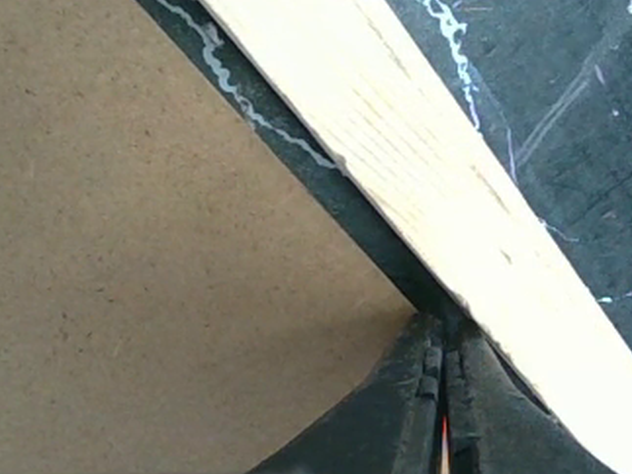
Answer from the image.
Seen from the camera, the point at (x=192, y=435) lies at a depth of 140 mm.
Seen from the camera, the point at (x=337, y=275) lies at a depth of 136 mm.
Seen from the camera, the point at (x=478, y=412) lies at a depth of 96 mm.
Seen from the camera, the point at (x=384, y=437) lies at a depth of 90 mm.
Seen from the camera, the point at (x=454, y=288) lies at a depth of 143 mm.
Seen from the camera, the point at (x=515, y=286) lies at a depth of 149 mm.
